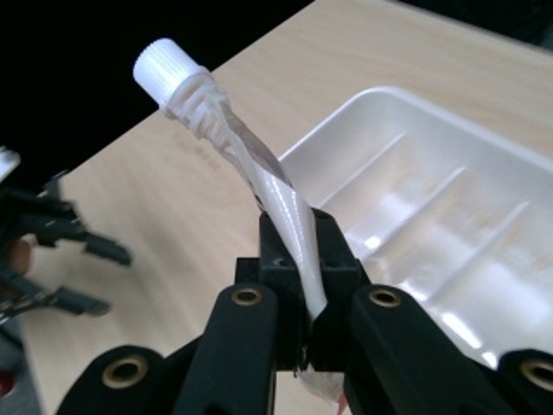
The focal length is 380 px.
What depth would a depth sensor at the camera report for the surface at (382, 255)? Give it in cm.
29.0 cm.
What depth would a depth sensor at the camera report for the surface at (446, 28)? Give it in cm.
46.4 cm.
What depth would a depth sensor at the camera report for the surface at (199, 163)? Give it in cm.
43.7 cm.
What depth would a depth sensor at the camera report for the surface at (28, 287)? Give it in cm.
25.3 cm.
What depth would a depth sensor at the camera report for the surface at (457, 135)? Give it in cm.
27.8 cm.
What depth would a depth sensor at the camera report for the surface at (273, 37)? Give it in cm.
54.0 cm.
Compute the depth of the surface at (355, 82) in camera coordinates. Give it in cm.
45.1 cm.
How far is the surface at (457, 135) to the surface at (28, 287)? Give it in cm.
32.4 cm.
